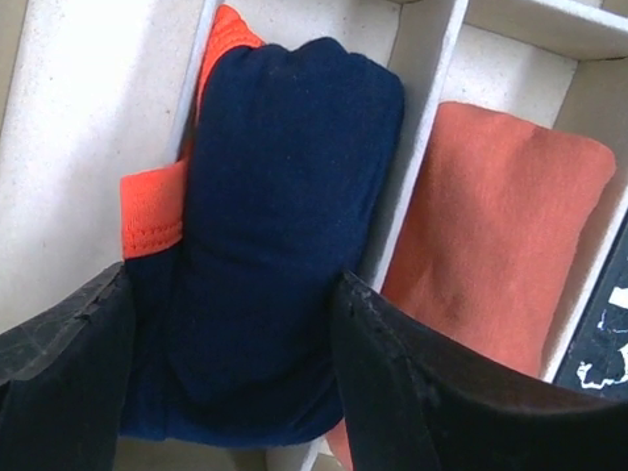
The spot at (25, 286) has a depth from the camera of 18.5 centimeters.
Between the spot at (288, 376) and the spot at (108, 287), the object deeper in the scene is the spot at (288, 376).
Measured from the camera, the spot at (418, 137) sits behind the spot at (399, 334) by 4.6 centimeters.
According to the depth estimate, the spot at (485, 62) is 18.6 centimeters from the camera.
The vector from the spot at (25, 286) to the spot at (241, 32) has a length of 11.6 centimeters.
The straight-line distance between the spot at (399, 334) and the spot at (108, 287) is 6.1 centimeters.
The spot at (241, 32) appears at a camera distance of 13.9 centimeters.
